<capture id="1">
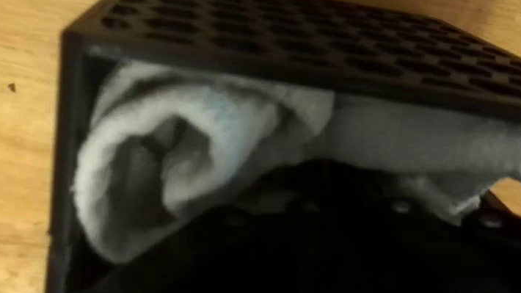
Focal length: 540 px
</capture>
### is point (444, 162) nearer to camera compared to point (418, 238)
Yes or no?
no

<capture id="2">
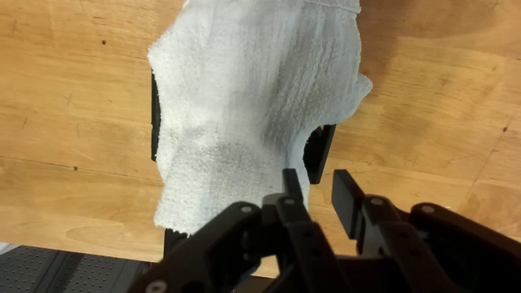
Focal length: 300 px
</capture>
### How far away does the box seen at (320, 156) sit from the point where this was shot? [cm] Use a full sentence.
From where the picture was taken, the box seen at (320, 156) is about 23.1 cm away.

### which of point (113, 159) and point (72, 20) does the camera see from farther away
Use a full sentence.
Out of point (113, 159) and point (72, 20), the one further from the camera is point (113, 159).

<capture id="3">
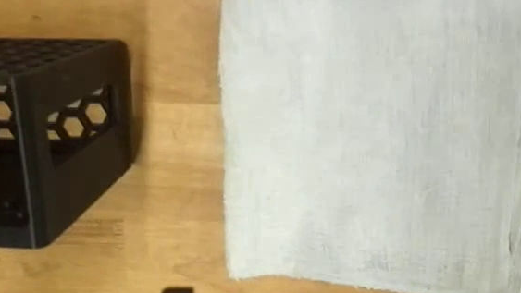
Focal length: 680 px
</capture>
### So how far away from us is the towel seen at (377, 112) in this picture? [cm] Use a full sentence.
In camera coordinates, the towel seen at (377, 112) has a depth of 40.1 cm.

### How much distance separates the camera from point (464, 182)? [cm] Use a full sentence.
Point (464, 182) lies at roughly 40.6 cm from the camera.

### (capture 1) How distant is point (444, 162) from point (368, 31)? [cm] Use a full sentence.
In the real scene, point (368, 31) and point (444, 162) are separated by 5.9 cm, point to point.

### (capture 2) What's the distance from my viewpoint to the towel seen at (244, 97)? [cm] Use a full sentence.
From the lens, the towel seen at (244, 97) is about 18.4 cm away.

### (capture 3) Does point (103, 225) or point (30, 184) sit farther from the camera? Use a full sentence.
When point (103, 225) and point (30, 184) are compared by camera distance, the farther is point (103, 225).

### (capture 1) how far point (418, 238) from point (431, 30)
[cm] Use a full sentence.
The distance from point (418, 238) to point (431, 30) is 11.9 cm.

